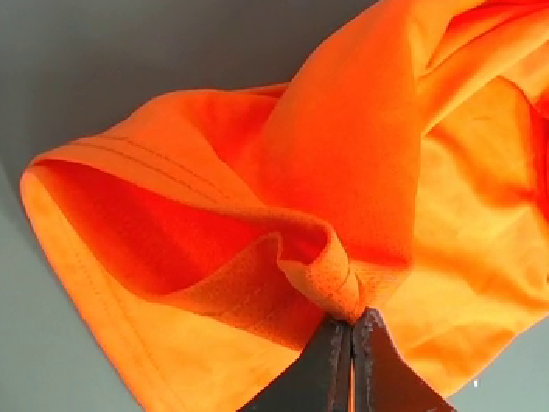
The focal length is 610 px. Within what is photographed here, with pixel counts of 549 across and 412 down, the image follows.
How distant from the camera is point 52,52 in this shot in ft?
0.789

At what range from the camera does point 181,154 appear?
185 mm

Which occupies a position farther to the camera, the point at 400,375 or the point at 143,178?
the point at 143,178

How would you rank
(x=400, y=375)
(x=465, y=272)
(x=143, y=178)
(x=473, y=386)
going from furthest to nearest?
(x=473, y=386) → (x=465, y=272) → (x=143, y=178) → (x=400, y=375)

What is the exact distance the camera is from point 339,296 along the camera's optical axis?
135mm

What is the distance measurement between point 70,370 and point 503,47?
0.257 meters

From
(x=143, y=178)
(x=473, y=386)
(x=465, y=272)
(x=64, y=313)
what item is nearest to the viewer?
(x=143, y=178)

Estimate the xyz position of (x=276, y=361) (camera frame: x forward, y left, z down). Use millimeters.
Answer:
(345, -1, 89)

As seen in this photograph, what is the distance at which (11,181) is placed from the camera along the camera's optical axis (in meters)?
0.247

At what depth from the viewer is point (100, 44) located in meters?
0.248

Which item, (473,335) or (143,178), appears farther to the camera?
(473,335)

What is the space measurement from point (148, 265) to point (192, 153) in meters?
0.035

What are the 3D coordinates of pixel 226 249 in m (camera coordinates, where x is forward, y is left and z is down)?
(0.176, 0.013, 0.013)

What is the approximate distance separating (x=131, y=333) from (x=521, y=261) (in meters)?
0.282

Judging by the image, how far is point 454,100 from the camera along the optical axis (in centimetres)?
29.9

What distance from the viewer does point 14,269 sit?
10.16 inches

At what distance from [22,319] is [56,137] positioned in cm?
7.9

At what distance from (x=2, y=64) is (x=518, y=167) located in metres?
0.306

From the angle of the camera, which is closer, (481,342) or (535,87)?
(535,87)

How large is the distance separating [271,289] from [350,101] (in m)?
0.075

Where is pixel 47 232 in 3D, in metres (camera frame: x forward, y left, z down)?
(0.238, 0.084, 0.010)

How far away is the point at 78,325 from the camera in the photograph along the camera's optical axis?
0.280 metres

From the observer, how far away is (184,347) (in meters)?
0.310
